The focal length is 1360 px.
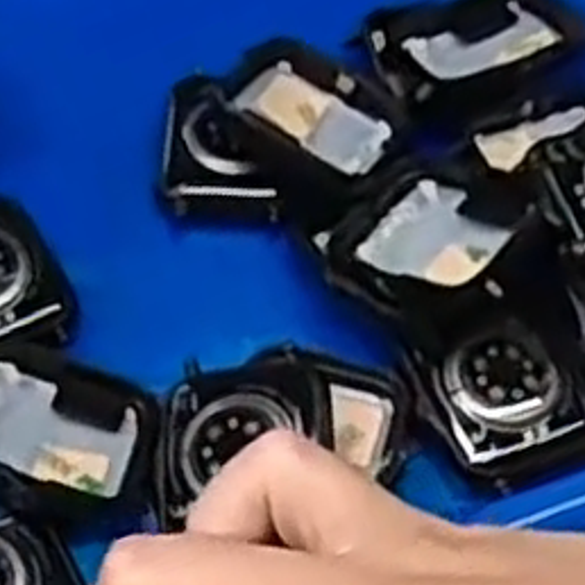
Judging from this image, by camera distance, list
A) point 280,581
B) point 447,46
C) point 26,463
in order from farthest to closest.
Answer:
point 447,46 → point 26,463 → point 280,581

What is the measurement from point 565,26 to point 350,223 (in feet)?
0.274

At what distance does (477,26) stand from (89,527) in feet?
0.564

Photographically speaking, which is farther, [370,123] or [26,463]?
[370,123]

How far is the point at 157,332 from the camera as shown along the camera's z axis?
0.311 meters

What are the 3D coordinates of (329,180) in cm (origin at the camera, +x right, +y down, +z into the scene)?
(0.8, -2.6, 31.8)

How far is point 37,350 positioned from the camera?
296 millimetres

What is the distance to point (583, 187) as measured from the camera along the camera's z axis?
0.312 metres

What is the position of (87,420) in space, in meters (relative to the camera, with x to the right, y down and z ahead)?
(-0.045, 0.028, 0.294)

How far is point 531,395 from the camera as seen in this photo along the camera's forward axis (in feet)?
0.985

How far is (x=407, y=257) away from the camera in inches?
12.36

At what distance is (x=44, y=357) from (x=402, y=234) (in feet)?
0.286

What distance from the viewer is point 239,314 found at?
1.040ft

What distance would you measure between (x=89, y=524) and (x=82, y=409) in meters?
0.029

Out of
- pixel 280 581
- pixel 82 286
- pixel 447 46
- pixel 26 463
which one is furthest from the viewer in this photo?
pixel 447 46

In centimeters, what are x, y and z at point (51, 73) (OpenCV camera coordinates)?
(-6.3, -5.7, 35.4)

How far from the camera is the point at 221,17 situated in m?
0.373

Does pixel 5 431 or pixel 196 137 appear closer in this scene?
pixel 5 431

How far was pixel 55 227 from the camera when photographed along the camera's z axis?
0.324 meters

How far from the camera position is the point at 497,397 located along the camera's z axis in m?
0.299
